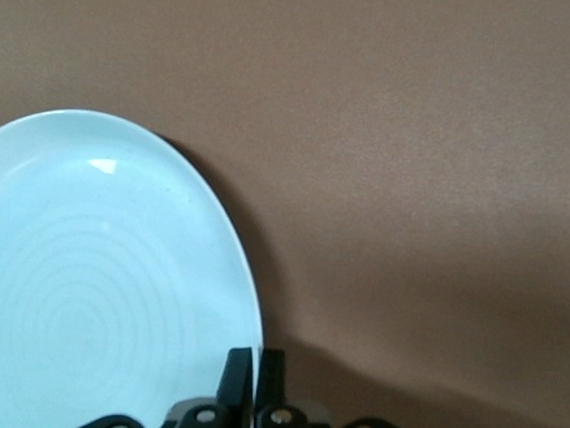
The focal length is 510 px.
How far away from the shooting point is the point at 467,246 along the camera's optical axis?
0.518 feet

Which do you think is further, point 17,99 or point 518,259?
point 17,99

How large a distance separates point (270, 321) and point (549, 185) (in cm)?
10.3

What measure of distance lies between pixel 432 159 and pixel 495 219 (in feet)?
0.09

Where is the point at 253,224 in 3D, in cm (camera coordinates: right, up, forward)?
(-1.2, -0.4, 18.6)

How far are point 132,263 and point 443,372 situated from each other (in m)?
0.12

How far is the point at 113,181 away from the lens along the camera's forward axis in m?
0.20

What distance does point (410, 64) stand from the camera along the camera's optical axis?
16.6cm

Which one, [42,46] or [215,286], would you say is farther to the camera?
[42,46]

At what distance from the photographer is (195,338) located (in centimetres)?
18.6

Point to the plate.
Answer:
(67, 302)

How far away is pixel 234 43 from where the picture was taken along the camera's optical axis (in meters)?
0.19

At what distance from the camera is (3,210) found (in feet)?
0.73

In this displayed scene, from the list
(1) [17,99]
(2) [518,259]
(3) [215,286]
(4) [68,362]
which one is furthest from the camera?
(1) [17,99]

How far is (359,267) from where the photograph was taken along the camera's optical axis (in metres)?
0.17

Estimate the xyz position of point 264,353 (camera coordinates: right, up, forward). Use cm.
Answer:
(-0.6, -4.2, 15.4)

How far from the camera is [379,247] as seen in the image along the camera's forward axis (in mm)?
168

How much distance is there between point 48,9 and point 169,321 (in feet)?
0.50
